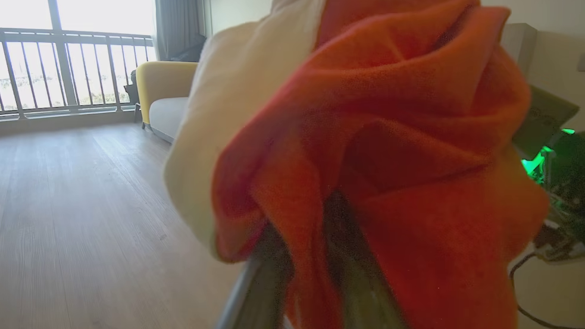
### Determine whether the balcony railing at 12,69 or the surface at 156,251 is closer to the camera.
The nearer one is the surface at 156,251.

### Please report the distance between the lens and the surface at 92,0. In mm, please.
Somewhere near 2889 mm.

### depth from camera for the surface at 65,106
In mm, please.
It's 2980 mm away.

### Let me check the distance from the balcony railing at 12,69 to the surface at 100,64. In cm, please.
Best guess: 69.3 cm.

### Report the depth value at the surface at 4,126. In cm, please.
About 263.4 cm.

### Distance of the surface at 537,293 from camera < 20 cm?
No.

